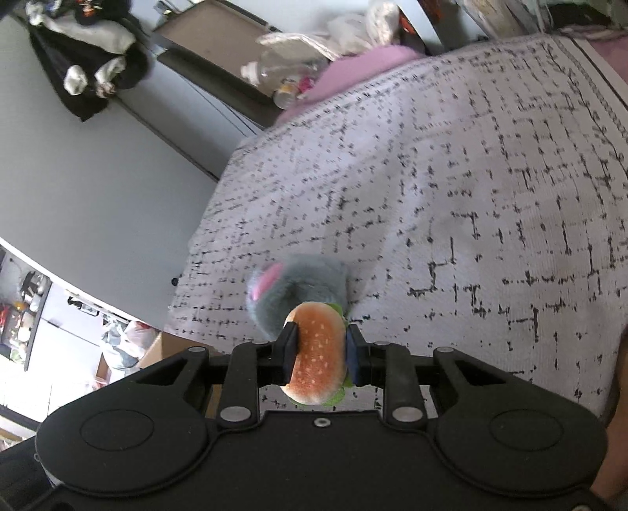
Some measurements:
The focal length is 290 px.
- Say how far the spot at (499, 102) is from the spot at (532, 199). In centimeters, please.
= 15.1
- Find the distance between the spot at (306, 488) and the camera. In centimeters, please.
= 3.7
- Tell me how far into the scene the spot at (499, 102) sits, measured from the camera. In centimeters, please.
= 25.9
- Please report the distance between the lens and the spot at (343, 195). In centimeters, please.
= 35.0
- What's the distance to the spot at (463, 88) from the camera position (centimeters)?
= 29.8
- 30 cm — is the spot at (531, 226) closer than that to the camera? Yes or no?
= yes
